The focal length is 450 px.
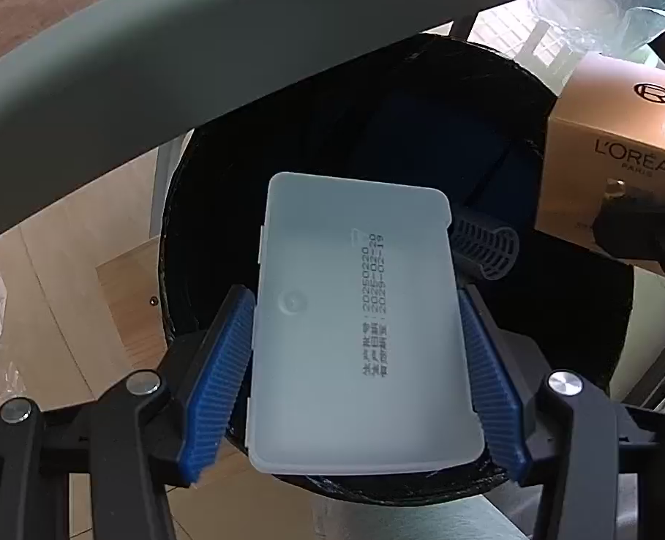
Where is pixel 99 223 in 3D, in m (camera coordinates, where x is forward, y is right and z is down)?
(0.850, -0.487, -0.080)

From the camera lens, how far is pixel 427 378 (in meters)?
0.097

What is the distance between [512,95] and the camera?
0.706 feet

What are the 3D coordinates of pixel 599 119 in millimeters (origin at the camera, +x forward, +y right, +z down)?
(101, 72, -38)

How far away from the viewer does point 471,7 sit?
0.095m

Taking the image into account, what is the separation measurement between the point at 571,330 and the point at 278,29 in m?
0.214

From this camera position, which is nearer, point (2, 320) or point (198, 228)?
point (198, 228)

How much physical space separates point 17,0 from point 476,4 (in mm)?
120

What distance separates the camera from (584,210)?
0.119 meters

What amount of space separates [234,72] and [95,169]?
0.120ft

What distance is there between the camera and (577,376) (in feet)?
0.248

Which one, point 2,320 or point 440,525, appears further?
point 2,320

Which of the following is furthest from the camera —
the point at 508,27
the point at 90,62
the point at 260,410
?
the point at 508,27

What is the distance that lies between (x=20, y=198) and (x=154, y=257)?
1.208 feet

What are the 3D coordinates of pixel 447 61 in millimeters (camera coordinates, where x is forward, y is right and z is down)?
(214, 61, -108)

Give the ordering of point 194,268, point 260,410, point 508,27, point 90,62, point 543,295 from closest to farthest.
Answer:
point 90,62 → point 260,410 → point 194,268 → point 543,295 → point 508,27

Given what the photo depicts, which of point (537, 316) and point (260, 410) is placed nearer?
point (260, 410)

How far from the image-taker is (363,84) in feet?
0.759

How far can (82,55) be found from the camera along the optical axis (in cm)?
5.8

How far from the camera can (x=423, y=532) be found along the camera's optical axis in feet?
0.853

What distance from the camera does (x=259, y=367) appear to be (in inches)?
3.69

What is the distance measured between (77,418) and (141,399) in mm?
15

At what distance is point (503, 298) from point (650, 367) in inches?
28.89
